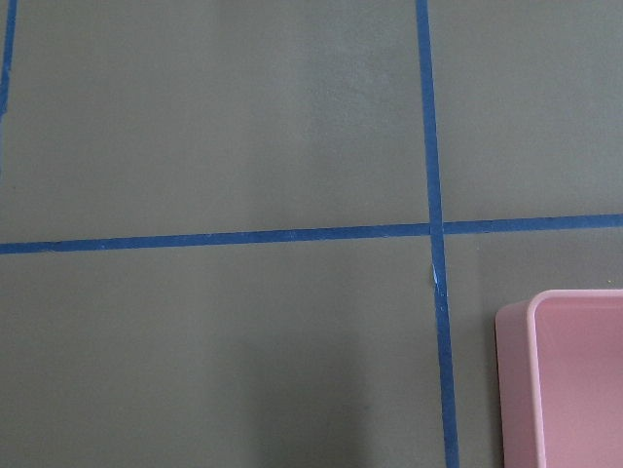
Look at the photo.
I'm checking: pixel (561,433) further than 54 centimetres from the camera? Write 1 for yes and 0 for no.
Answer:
0
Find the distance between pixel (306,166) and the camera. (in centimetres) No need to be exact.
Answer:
I'd estimate 39 centimetres.
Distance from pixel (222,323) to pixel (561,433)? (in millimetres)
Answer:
Roughly 276 millimetres.
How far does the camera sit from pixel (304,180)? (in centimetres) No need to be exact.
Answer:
39 centimetres.
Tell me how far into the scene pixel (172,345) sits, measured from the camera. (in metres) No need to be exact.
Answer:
The depth is 0.38 metres.
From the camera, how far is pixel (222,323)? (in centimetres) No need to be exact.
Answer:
Roughly 38 centimetres from the viewpoint.
